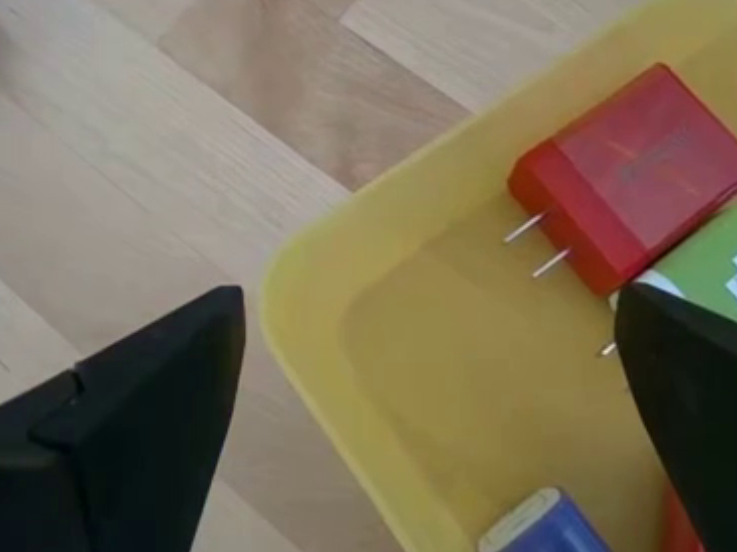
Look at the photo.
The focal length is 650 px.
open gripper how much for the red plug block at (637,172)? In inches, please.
2.3 in
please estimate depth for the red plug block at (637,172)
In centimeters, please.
18.4 cm
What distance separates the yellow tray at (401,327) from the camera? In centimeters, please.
20.3 cm
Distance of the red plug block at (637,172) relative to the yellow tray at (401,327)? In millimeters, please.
84 mm
